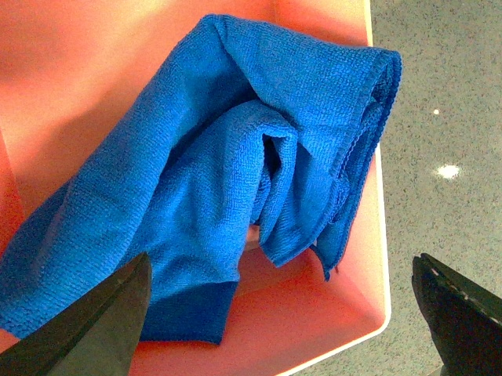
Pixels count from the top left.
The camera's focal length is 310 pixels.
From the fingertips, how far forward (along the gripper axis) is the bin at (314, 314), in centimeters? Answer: 7.9 cm
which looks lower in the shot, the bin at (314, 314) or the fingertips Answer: the bin at (314, 314)
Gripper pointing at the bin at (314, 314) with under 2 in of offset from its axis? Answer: no
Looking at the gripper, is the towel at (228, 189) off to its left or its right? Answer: left
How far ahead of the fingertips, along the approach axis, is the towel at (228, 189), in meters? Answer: 0.087 m
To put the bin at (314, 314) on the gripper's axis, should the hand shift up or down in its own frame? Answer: down
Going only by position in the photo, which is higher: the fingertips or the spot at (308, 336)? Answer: the fingertips
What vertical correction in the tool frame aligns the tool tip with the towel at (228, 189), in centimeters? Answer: 2.2 cm down
